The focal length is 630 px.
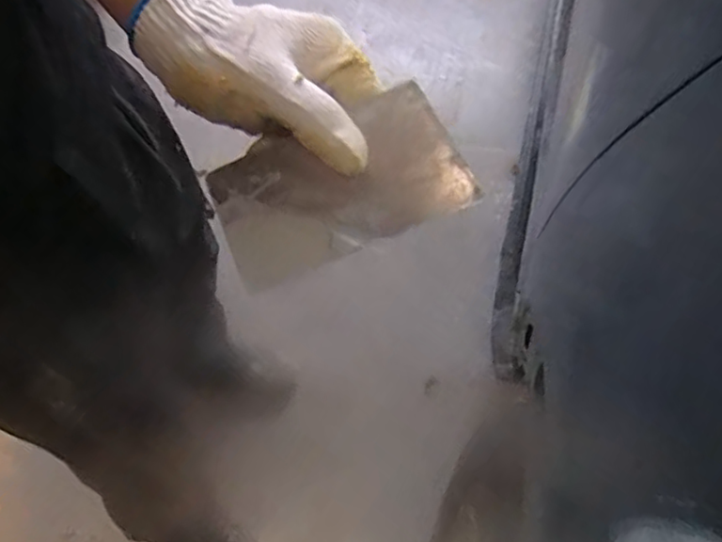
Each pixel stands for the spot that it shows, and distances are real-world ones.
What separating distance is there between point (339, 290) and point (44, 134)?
891 millimetres

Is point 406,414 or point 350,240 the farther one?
point 406,414

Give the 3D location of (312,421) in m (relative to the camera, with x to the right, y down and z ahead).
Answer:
(-0.098, 0.302, 1.269)

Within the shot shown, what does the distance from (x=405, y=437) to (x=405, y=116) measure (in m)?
1.015

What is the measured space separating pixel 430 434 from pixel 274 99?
3.405ft

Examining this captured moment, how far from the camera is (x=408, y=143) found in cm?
33.7

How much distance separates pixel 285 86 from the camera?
31.8 centimetres

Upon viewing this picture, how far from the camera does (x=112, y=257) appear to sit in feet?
1.913

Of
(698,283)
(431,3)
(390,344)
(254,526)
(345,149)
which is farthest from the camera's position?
(431,3)

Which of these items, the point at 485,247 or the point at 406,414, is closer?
the point at 406,414

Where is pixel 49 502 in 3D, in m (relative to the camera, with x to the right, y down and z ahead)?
(-0.627, 0.465, 1.268)

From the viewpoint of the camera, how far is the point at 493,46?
1.735 m

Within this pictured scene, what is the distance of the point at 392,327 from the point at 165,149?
685 millimetres

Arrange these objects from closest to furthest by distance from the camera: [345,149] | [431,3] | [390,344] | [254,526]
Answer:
[345,149] < [254,526] < [390,344] < [431,3]

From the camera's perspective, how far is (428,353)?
1.285 m

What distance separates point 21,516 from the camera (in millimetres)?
1254

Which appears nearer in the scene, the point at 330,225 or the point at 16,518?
the point at 330,225

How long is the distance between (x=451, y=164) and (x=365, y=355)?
1005 mm

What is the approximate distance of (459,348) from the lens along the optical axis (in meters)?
1.277

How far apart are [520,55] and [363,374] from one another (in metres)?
0.955

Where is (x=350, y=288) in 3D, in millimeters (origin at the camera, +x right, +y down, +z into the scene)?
(-23, 37, 1322)

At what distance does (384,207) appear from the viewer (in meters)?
0.340

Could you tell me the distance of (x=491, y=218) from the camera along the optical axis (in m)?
1.419
